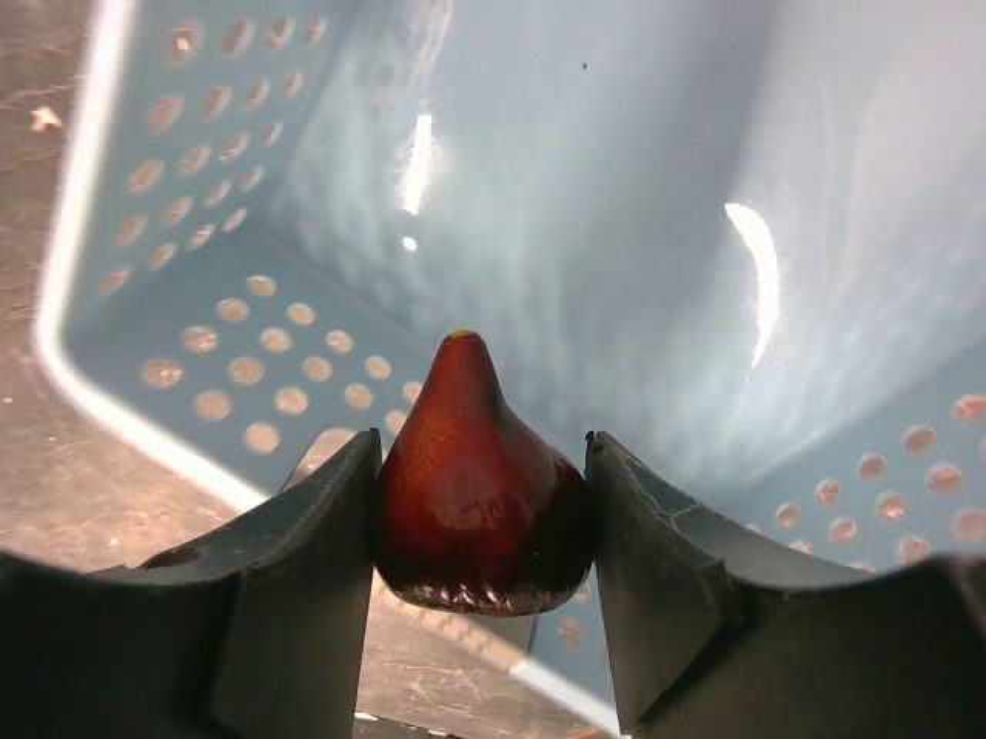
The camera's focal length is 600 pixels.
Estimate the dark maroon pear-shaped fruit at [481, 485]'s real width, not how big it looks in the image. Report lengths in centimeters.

Probably around 4.2 centimetres.

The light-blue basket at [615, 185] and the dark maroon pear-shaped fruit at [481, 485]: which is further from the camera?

The light-blue basket is deeper.

